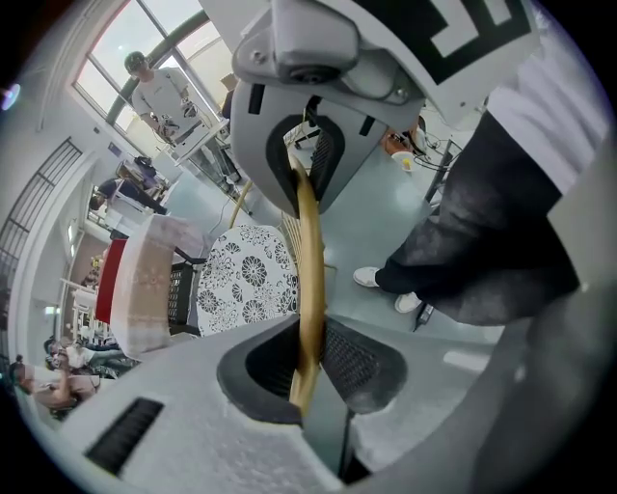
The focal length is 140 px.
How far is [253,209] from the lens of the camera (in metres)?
1.25

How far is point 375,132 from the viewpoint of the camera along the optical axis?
77 mm

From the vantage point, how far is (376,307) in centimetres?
68.0

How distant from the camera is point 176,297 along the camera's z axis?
65.0 cm

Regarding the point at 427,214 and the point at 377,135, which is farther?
the point at 427,214

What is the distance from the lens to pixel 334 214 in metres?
0.97

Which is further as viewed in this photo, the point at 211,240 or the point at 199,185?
the point at 199,185

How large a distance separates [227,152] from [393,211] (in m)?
1.68

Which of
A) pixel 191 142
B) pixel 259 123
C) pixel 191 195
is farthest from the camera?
pixel 191 195

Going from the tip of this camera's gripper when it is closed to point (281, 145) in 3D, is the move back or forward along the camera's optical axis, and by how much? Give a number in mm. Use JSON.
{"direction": "back", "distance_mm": 21}

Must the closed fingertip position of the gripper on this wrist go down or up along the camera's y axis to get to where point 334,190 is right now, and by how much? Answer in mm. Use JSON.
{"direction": "up", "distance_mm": 97}

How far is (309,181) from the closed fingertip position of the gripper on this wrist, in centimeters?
10.6

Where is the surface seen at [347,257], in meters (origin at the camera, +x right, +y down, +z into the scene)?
(0.226, 0.075, 0.830)

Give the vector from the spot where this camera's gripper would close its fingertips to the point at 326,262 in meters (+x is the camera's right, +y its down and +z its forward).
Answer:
(0.096, 0.057, 0.744)

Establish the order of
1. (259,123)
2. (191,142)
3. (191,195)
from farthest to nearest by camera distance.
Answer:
(191,195) → (191,142) → (259,123)

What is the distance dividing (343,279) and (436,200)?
0.90 metres

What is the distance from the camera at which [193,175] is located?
2.33 m

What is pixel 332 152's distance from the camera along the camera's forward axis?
3.51 inches

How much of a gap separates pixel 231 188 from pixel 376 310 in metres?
1.82

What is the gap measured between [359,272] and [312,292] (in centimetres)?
70.4

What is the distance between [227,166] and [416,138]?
2.08m

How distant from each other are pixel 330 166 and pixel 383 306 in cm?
77.9

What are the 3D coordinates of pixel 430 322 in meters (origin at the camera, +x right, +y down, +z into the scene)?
(0.622, 0.402, 0.563)

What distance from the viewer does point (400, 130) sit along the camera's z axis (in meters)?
0.08

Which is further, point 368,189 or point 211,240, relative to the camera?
point 368,189

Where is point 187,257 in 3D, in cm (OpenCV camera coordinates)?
(-71.5, 7.6, 71.2)

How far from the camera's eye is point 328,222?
0.96m
